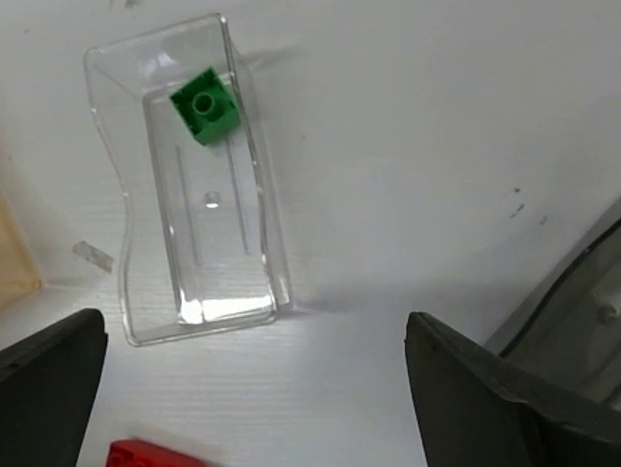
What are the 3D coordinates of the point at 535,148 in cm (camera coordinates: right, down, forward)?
(12.6, -4.8, 32.4)

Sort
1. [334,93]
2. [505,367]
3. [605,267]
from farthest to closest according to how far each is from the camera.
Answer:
[334,93]
[605,267]
[505,367]

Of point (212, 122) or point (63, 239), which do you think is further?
point (63, 239)

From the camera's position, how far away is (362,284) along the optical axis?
0.329m

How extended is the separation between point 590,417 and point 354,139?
27.0 cm

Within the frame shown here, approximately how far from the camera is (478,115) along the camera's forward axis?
329 mm

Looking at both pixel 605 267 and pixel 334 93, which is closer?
pixel 605 267

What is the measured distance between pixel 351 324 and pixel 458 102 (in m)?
0.142

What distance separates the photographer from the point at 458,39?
335 mm

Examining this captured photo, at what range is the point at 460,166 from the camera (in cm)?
32.8

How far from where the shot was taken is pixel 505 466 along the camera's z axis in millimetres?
84

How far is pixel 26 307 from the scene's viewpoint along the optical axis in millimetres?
356

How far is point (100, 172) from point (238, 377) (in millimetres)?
158

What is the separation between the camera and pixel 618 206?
315 millimetres

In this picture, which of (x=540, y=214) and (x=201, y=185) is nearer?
(x=540, y=214)

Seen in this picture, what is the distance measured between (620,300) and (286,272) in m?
0.183

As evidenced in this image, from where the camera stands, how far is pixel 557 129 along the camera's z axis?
323mm

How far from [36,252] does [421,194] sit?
24.8 centimetres

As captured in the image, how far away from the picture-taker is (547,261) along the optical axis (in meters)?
0.317

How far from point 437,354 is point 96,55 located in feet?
1.071

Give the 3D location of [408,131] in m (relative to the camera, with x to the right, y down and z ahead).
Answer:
(0.057, -0.059, 0.334)

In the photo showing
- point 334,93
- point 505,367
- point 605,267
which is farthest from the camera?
point 334,93

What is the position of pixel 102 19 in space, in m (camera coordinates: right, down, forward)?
(-0.138, -0.142, 0.366)
